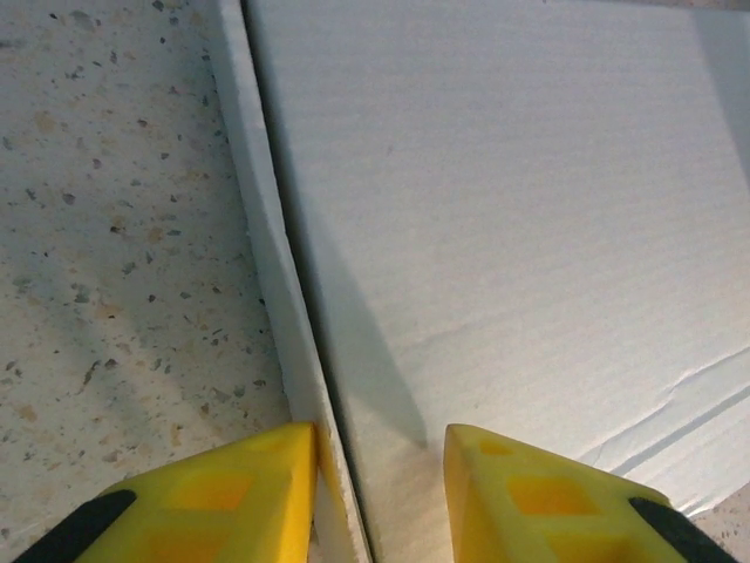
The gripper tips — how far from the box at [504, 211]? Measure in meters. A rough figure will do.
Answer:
0.06 meters
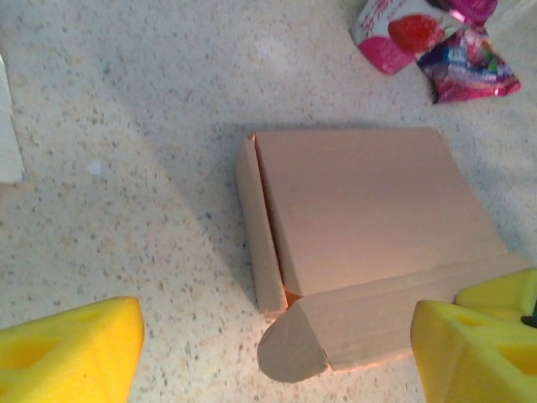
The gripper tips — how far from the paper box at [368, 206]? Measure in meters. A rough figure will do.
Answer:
0.14 meters
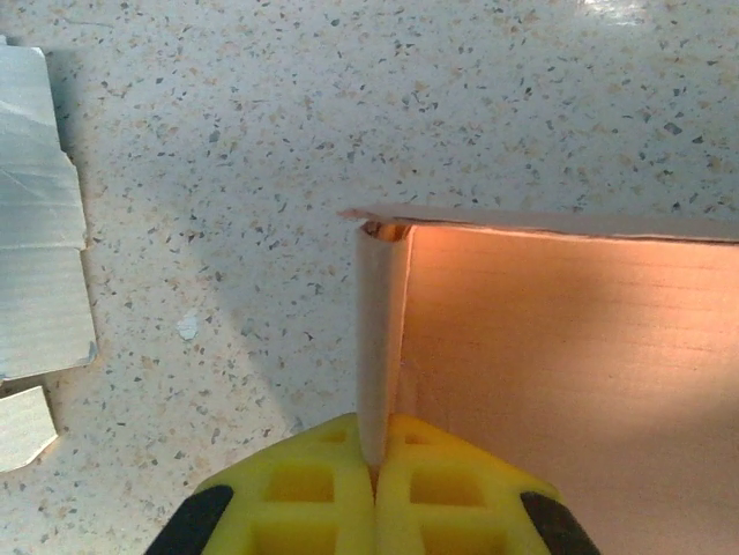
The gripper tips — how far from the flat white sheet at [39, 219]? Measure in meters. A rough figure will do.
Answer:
0.15 meters
